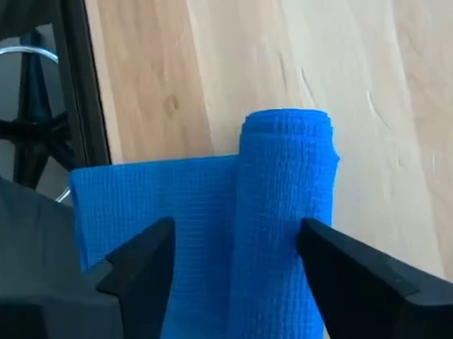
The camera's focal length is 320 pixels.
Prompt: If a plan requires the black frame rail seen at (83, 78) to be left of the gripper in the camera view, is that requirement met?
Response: yes

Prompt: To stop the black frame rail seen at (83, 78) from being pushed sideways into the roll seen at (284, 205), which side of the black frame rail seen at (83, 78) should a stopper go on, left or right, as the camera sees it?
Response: right

